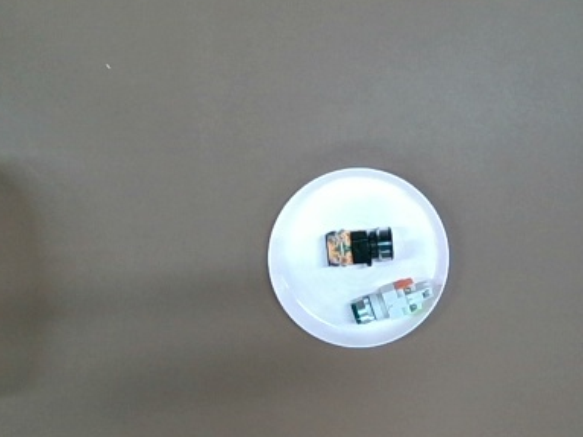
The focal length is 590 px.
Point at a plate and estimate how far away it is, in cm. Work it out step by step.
Pixel: (306, 285)
Opposite edges: (268, 258), (449, 258)
Size in the image = 449 − 268 = 181 px
Real size ≈ 18.7 cm
Distance from the camera = focal length × real size ÷ size in the image = 590 × 18.7 ÷ 181 = 61.0 cm
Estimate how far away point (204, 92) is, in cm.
59.7
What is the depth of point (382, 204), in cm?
60.7
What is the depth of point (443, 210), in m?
0.61
